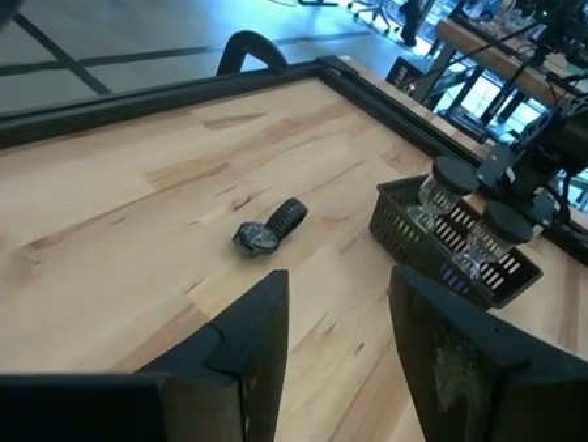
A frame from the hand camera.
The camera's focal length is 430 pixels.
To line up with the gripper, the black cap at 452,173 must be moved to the left in this image.
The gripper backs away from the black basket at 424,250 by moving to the left.
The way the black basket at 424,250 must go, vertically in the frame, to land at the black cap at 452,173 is up.
